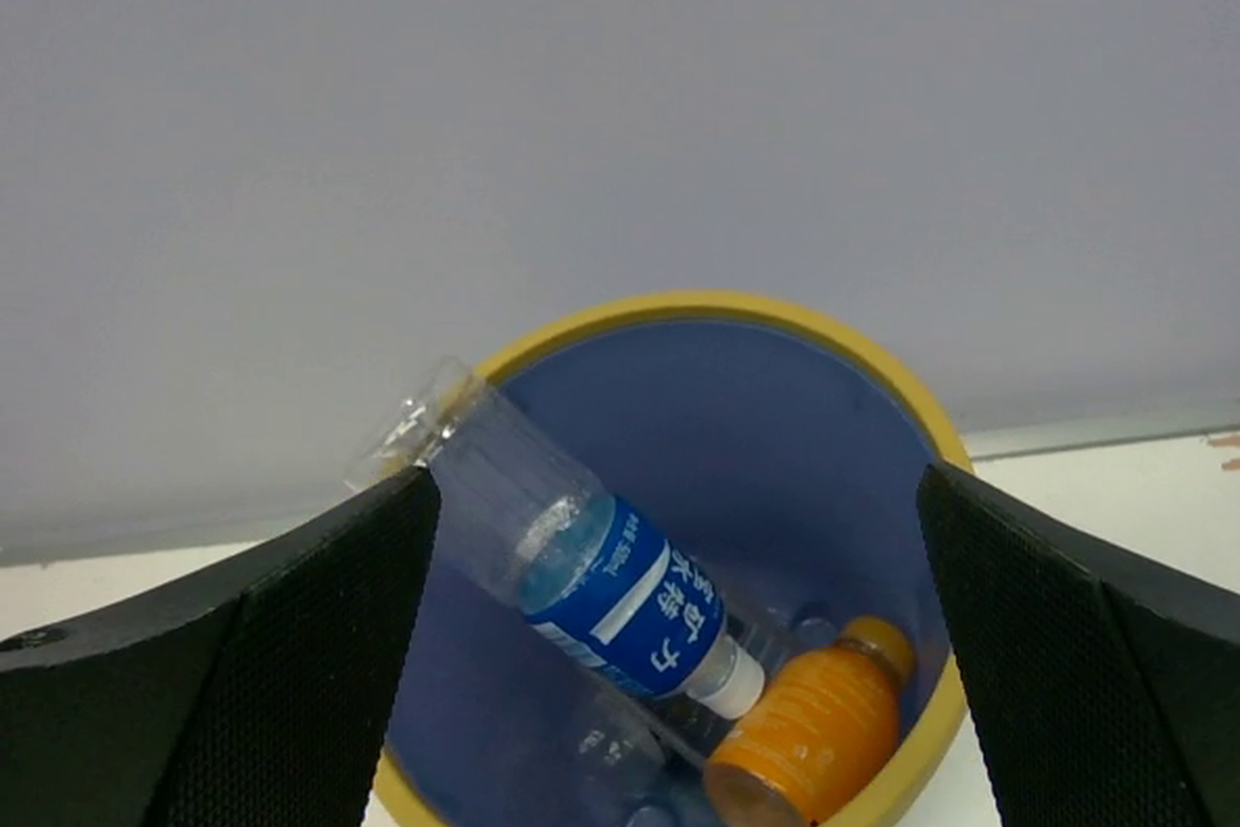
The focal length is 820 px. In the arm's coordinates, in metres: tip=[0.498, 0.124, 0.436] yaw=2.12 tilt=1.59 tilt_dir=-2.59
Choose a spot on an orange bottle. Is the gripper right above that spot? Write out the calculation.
Orange bottle: at (819, 736)
Where the gripper would land: (788, 785)
Offset right in the picture ≈ 0.014 m
Offset up in the picture ≈ 0.019 m
Picture right, in the arm's axes = (cos(yaw), sin(yaw)) = (cos(2.12), sin(2.12)) = (-0.522, 0.853)
Picture up, in the arm's axes = (-sin(yaw), cos(yaw)) = (-0.853, -0.522)
Move = offset right × picture right + offset up × picture up = 0.014 × (-0.522, 0.853) + 0.019 × (-0.853, -0.522) = (-0.024, 0.002) m
Goal = tip + move = (0.498, 0.124) + (-0.024, 0.002) = (0.474, 0.126) m
Distance to move = √((-0.024)² + 0.002²) = 0.024 m
Lined up (within 0.02 m)? 0.024 ≥ 0.02, so no
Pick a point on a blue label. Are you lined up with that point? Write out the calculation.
Blue label: at (641, 617)
Where the gripper would land: (788, 785)
Offset right in the picture ≈ -0.052 m
Offset up in the picture ≈ 0.057 m
Picture right, in the arm's axes = (cos(yaw), sin(yaw)) = (cos(2.12), sin(2.12)) = (-0.522, 0.853)
Picture up, in the arm's axes = (-sin(yaw), cos(yaw)) = (-0.853, -0.522)
Move = offset right × picture right + offset up × picture up = -0.052 × (-0.522, 0.853) + 0.057 × (-0.853, -0.522) = (-0.021, -0.074) m
Goal = tip + move = (0.498, 0.124) + (-0.021, -0.074) = (0.477, 0.050) m
Distance to move = √((-0.021)² + (-0.074)²) = 0.077 m
Lined up (within 0.02 m)? 0.077 ≥ 0.02, so no
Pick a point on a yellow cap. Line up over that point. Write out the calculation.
Yellow cap: at (869, 631)
Where the gripper would land: (788, 785)
Offset right in the picture ≈ 0.040 m
Offset up in the picture ≈ 0.074 m
Picture right, in the arm's axes = (cos(yaw), sin(yaw)) = (cos(2.12), sin(2.12)) = (-0.522, 0.853)
Picture up, in the arm's axes = (-sin(yaw), cos(yaw)) = (-0.853, -0.522)
Move = offset right × picture right + offset up × picture up = 0.040 × (-0.522, 0.853) + 0.074 × (-0.853, -0.522) = (-0.084, -0.005) m
Goal = tip + move = (0.498, 0.124) + (-0.084, -0.005) = (0.414, 0.119) m
Distance to move = √((-0.084)² + (-0.005)²) = 0.084 m
Lined up already (within 0.02 m)? 0.084 ≥ 0.02, so no
